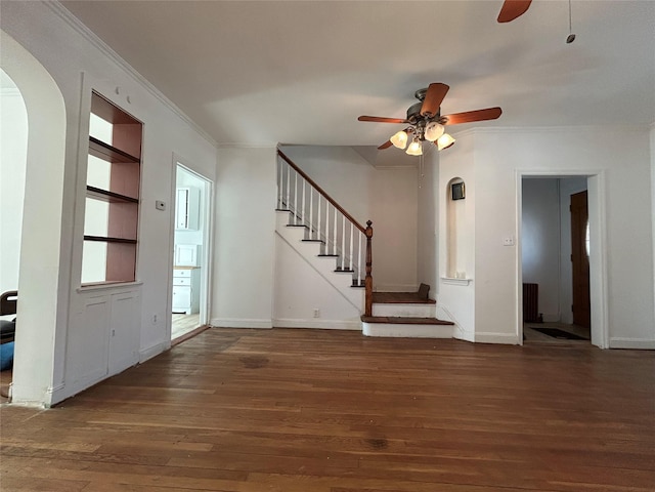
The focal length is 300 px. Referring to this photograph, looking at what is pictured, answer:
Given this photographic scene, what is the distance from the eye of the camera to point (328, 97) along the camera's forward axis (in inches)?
127

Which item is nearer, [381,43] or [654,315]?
[381,43]

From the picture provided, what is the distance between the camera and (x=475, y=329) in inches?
156

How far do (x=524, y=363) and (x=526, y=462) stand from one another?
1.92m

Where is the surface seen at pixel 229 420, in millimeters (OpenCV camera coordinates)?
(-660, 1179, 2004)

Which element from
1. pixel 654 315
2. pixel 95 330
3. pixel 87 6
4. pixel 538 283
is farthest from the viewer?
pixel 538 283

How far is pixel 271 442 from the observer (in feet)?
5.83

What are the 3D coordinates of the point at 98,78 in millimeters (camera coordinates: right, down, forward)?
(-1928, -1411, 2500)

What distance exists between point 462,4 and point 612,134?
344cm

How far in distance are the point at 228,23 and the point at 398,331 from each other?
13.0ft

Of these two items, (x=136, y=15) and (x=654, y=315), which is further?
(x=654, y=315)

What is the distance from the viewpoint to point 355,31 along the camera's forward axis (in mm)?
2252

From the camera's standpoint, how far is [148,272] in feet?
10.5

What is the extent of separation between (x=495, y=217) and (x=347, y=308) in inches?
97.2

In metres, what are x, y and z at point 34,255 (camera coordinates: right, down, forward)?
(-2.15, 0.07, 2.17)

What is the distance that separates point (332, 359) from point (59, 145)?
10.0 ft

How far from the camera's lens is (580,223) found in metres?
5.05

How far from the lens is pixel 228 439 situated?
1.80 m

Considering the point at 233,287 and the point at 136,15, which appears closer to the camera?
the point at 136,15

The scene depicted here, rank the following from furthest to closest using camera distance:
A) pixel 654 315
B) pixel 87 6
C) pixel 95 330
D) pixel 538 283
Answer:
pixel 538 283 > pixel 654 315 > pixel 95 330 > pixel 87 6

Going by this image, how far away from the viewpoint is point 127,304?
288cm

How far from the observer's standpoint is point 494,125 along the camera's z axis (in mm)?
3930

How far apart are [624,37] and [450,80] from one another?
48.6 inches
